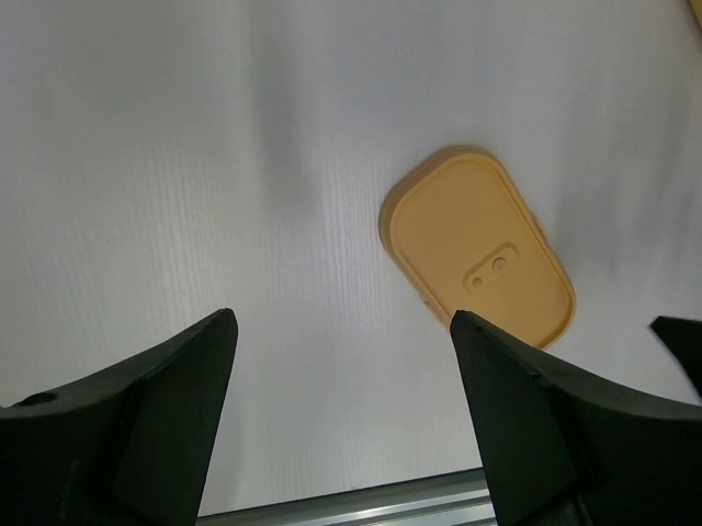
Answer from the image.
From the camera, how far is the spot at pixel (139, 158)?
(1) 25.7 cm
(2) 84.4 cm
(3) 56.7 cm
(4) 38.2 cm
1

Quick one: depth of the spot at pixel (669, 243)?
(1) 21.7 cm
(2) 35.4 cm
2

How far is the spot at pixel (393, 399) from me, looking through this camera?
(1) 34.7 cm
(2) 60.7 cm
1

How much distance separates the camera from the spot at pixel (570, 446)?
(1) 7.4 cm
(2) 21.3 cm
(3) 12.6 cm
1

